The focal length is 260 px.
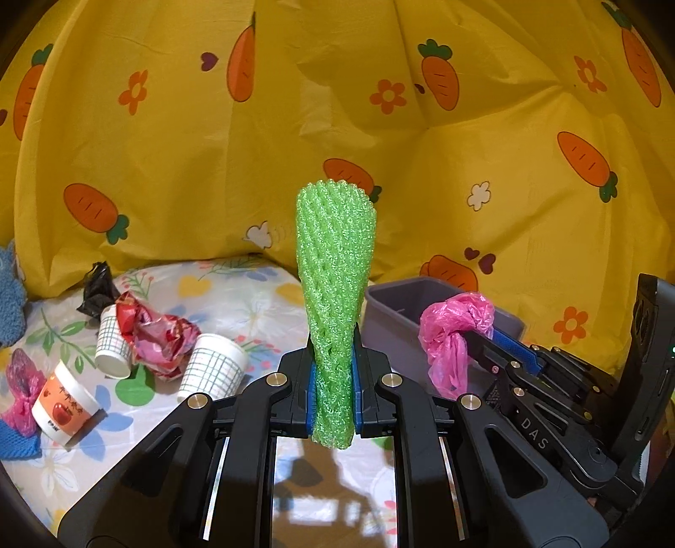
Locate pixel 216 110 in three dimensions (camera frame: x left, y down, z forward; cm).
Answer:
(17.1, -23.0, 29.3)

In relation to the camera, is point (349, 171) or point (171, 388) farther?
point (349, 171)

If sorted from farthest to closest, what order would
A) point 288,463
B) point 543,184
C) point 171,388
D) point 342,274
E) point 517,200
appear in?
point 517,200
point 543,184
point 171,388
point 288,463
point 342,274

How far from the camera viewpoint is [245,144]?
0.350m

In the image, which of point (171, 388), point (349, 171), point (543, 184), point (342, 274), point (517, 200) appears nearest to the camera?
point (342, 274)

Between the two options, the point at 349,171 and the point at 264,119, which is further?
the point at 349,171

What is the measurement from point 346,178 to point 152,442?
57.6cm

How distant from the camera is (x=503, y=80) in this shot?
31.7 cm

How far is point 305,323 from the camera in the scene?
38.8cm

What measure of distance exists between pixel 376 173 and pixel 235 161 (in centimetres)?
34.3

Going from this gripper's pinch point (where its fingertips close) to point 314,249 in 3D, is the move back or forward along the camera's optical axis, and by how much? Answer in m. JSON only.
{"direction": "back", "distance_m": 0.026}

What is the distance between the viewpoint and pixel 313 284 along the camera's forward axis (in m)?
0.098

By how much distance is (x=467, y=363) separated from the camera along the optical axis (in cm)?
15.2

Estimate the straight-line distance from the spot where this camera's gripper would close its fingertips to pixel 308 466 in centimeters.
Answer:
16.8

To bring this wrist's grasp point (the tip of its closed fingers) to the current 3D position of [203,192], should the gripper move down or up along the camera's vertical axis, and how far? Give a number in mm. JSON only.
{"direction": "up", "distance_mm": 159}

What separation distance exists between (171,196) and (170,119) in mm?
130

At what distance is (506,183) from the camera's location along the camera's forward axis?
1.405ft

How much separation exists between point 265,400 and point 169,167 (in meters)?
0.407

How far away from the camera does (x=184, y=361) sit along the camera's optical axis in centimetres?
24.3

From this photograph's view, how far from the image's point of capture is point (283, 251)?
517mm

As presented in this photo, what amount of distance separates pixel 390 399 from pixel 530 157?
0.554m

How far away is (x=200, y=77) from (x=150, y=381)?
1.361ft

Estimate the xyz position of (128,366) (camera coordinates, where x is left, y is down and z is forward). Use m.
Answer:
(0.241, 0.115, 0.212)

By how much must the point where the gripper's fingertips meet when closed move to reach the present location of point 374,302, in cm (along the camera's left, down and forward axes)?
(-5.4, 1.0, 20.8)

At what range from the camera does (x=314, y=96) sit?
0.448 metres

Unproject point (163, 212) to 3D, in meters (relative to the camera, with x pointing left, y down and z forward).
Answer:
(0.296, -0.098, 0.369)

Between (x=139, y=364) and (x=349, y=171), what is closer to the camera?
(x=139, y=364)
